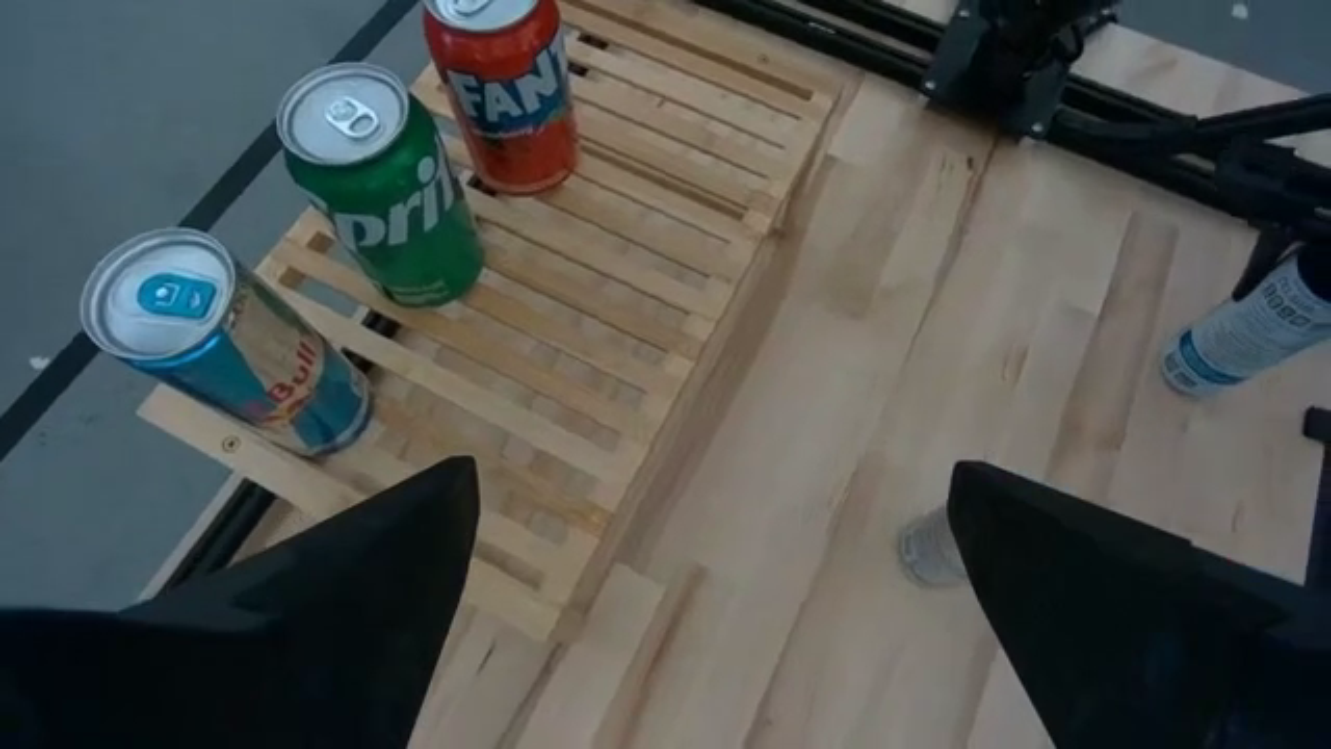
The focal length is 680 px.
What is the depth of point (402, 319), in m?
0.38
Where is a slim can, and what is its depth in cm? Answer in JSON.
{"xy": [188, 319], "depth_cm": 23.2}
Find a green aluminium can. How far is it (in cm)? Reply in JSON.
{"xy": [367, 163], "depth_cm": 27.3}
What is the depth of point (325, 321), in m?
0.38
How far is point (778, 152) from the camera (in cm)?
43.0
